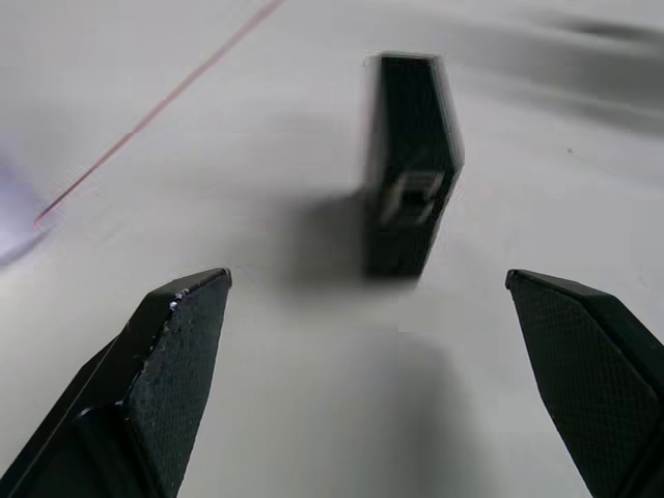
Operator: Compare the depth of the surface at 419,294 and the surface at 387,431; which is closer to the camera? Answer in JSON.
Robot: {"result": "surface at 387,431"}
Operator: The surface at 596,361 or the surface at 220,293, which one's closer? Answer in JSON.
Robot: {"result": "surface at 596,361"}
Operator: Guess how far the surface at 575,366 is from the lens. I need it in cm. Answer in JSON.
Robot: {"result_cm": 7.4}
